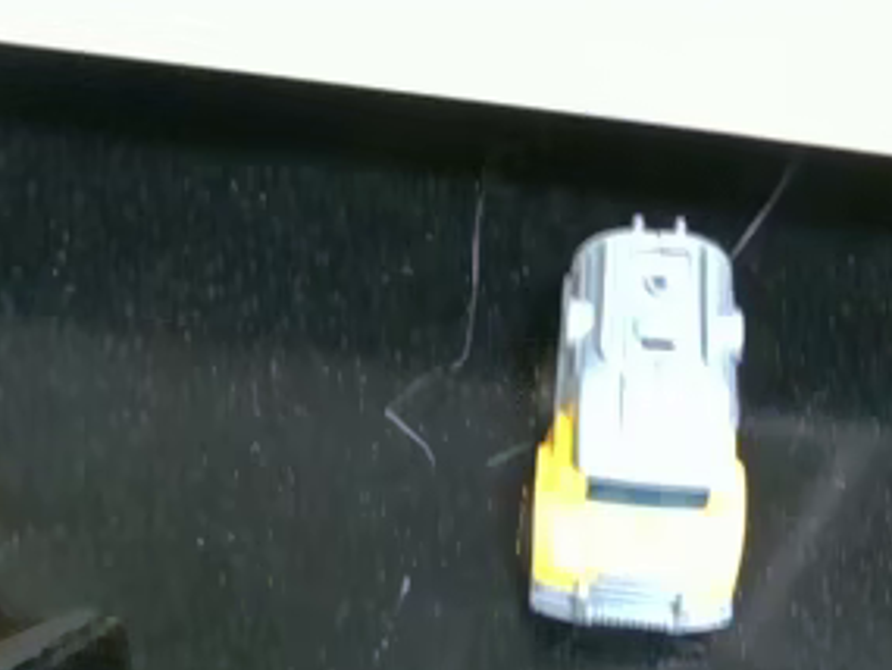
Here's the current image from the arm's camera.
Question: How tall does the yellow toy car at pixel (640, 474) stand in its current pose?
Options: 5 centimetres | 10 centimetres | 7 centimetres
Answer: 7 centimetres

